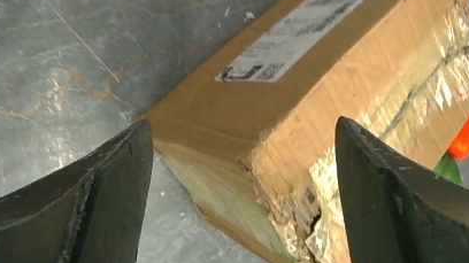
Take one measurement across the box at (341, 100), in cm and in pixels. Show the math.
Physical span ≈ 16.9 cm
Endpoints: (244, 29), (432, 166)
Span in pixels = √((432 - 244)² + (166 - 29)²) = 233 px
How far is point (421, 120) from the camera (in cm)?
29.4
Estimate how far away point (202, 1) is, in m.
0.341
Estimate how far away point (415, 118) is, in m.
0.289
